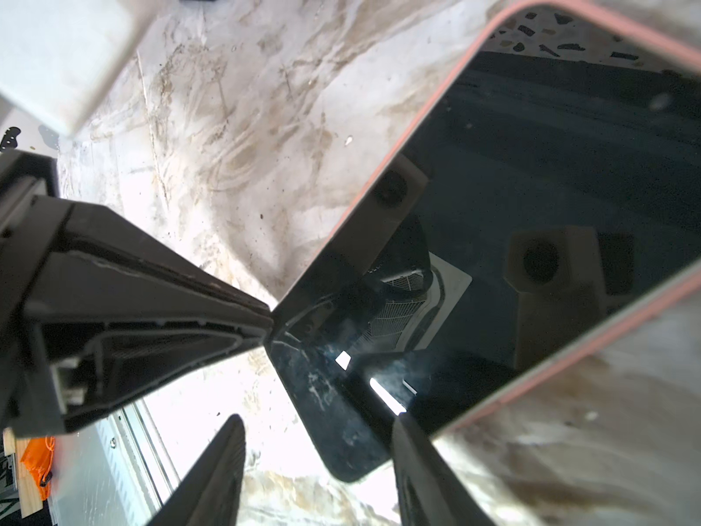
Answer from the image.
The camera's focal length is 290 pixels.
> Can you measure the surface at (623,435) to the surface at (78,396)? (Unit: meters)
Roughly 0.164 meters in a straight line.
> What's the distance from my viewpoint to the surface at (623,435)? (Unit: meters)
0.084 meters.
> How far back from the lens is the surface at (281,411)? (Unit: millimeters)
154 millimeters, roughly.
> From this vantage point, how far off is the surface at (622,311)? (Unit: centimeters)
Estimated at 8.0 centimeters.
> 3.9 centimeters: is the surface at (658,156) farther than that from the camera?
Yes
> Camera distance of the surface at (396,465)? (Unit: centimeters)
Somewhere near 9.2 centimeters.
